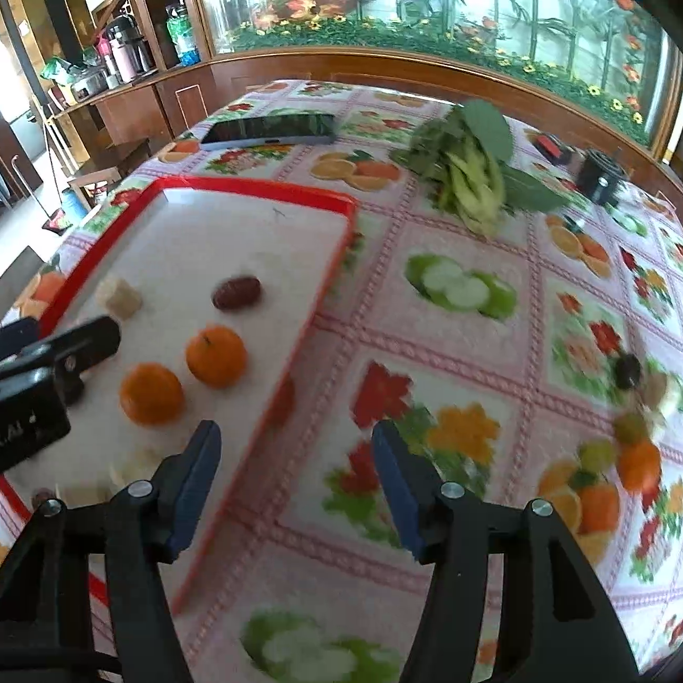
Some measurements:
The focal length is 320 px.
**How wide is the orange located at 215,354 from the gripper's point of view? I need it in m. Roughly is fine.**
approx. 0.03 metres

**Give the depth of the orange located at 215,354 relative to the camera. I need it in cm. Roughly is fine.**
approx. 17 centimetres

